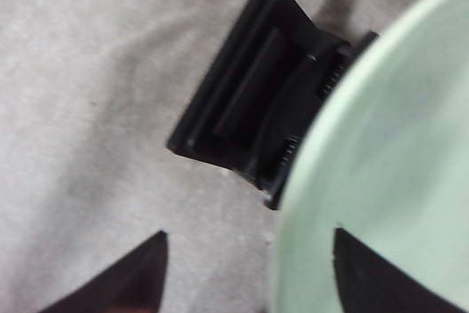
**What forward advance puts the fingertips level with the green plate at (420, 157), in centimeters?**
4.1 cm.

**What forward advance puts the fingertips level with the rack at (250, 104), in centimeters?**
14.8 cm.

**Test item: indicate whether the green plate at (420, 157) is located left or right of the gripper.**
Right.

